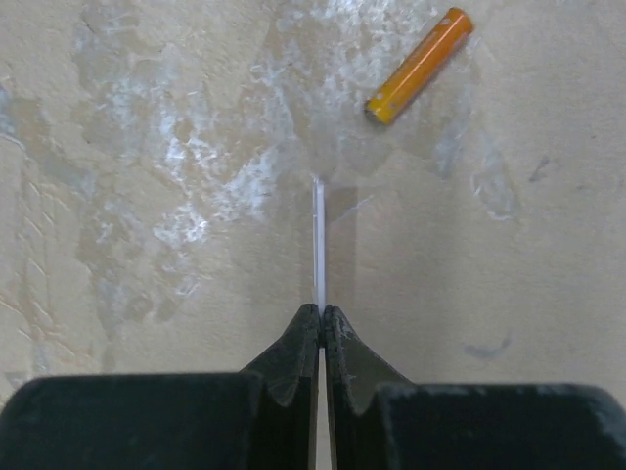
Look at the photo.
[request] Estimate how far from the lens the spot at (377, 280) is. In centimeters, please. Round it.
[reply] That's 16cm.
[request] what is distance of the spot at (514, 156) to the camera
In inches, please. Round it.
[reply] Somewhere near 6in.
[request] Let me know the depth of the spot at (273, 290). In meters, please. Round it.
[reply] 0.17m, roughly.
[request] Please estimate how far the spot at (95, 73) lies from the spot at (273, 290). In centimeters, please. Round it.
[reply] Around 10cm, point to point.
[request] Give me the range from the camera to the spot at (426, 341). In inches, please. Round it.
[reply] It's about 6in away.
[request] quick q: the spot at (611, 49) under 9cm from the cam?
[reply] no
